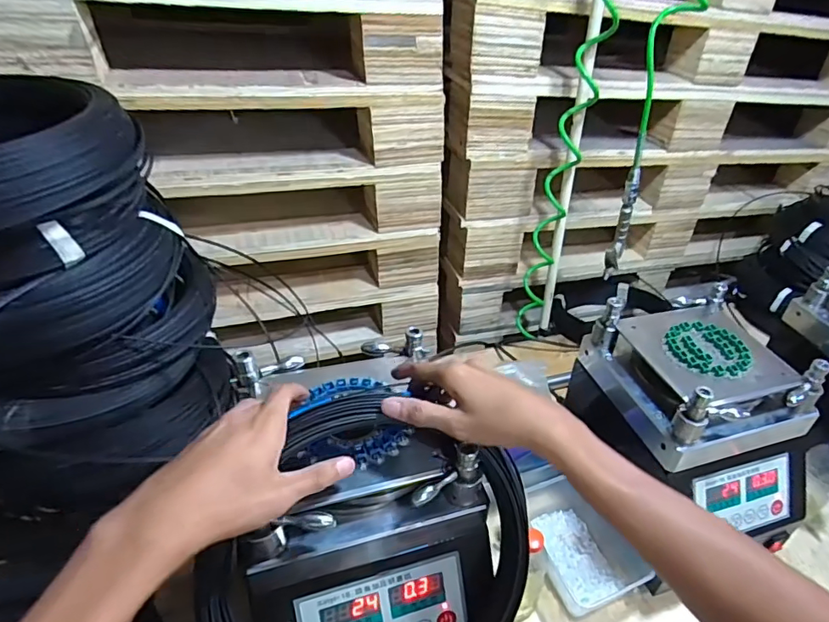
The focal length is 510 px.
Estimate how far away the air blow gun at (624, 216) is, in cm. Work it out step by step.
Edge pixels: (639, 166), (607, 278)
Actual size ≈ 19.7 cm
Apparent size = sqrt((639 - 607)^2 + (278 - 166)^2) = 116 px
Distance = focal length * actual size / apparent size = 510 * 19.7 / 116 = 86.6 cm
